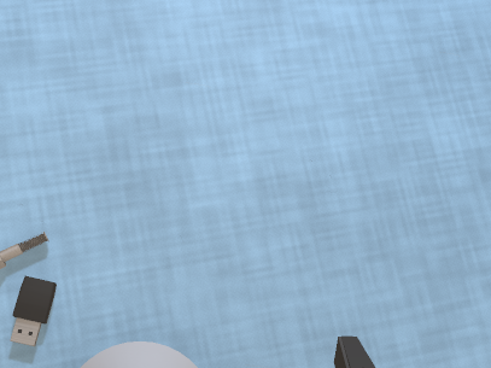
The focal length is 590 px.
Input: Measure the sideways offset of the bolt from the jaws.
[a] 0.090 m left [b] 0.090 m right
Output: a
Input: How far does the arm still need to advance before the fingertips are even with the plug?
[a] 0.137 m [b] 0.280 m
Output: a
Input: What lateral offset do the fingertips have to make up to be aligned with the plug?
[a] 0.080 m right [b] 0.080 m left
Output: b
Input: What's the along-axis gap between the gripper tips and the bolt?
[a] 0.157 m [b] 0.344 m [c] 0.072 m
Output: a
Input: If the gripper moves 0.2 m in the direction it points, is it still short of the point at (299, 333), or not?
[a] Yes [b] No
Output: b
Input: left or right to line up w/ the point at (299, 333)?
[a] left [b] right
Output: b
